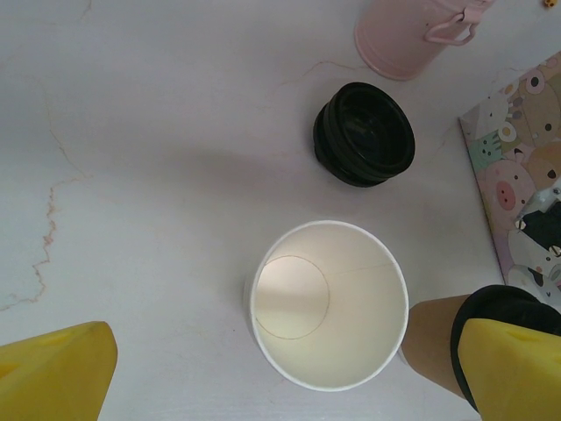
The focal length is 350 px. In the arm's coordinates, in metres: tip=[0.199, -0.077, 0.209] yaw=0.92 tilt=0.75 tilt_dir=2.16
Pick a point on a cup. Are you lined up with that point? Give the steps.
Cup: at (326, 302)
Where the gripper would land, going straight down: (218, 313)
Offset right in the image ≈ 0.080 m
Offset up in the image ≈ 0.008 m
Image right, in the arm's axes = (cos(yaw), sin(yaw)) = (cos(0.92), sin(0.92)) = (0.606, 0.796)
Image up, in the arm's axes = (-sin(yaw), cos(yaw)) = (-0.796, 0.606)
Move = offset right × image right + offset up × image up = 0.080 × (0.606, 0.796) + 0.008 × (-0.796, 0.606) = (0.042, 0.069) m
Goal = tip + move = (0.199, -0.077) + (0.042, 0.069) = (0.241, -0.008) m
Distance to move = √(0.042² + 0.069²) = 0.081 m
Lined up (within 0.02 m)? 0.081 ≥ 0.02, so no
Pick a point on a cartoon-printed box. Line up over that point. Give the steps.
Cartoon-printed box: at (513, 129)
Where the gripper would land, going straight down: (218, 313)
Offset right in the image ≈ 0.256 m
Offset up in the image ≈ 0.159 m
Image right, in the arm's axes = (cos(yaw), sin(yaw)) = (cos(0.92), sin(0.92)) = (0.606, 0.796)
Image up, in the arm's axes = (-sin(yaw), cos(yaw)) = (-0.796, 0.606)
Move = offset right × image right + offset up × image up = 0.256 × (0.606, 0.796) + 0.159 × (-0.796, 0.606) = (0.029, 0.300) m
Goal = tip + move = (0.199, -0.077) + (0.029, 0.300) = (0.228, 0.223) m
Distance to move = √(0.029² + 0.300²) = 0.301 m
Lined up before moving (within 0.02 m)? 0.301 ≥ 0.02, so no
